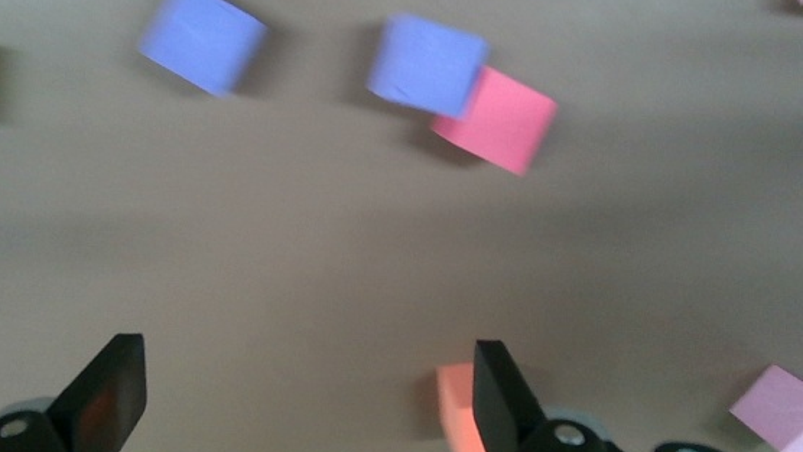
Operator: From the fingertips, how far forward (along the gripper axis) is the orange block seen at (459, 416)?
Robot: around 27.6 cm
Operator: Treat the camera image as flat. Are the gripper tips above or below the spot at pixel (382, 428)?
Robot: above
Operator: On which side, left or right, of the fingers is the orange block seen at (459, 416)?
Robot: right
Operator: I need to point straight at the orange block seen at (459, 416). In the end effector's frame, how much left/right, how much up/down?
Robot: right 10.3 cm / down 17.6 cm
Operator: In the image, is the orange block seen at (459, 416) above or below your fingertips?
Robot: below
